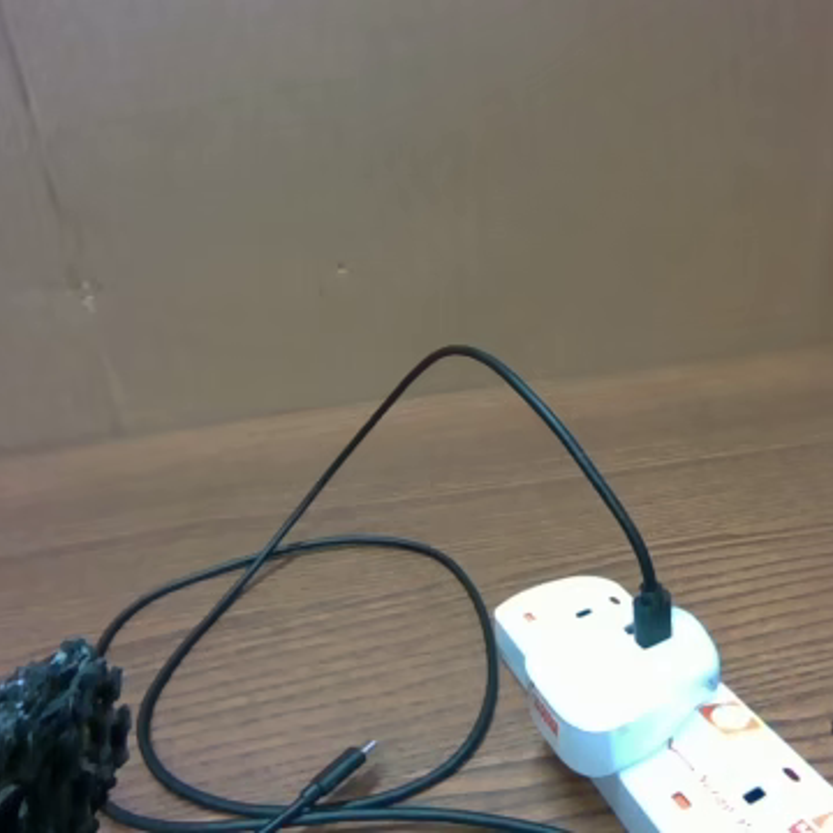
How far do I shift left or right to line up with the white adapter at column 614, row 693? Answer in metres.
right by 0.040
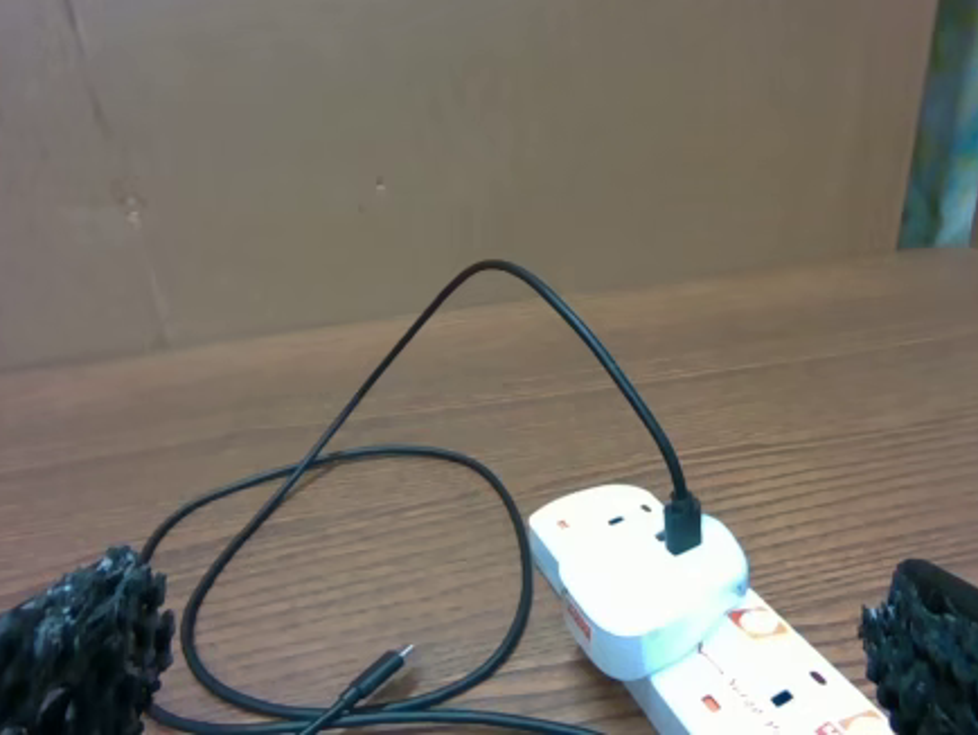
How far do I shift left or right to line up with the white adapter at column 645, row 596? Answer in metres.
right by 0.040
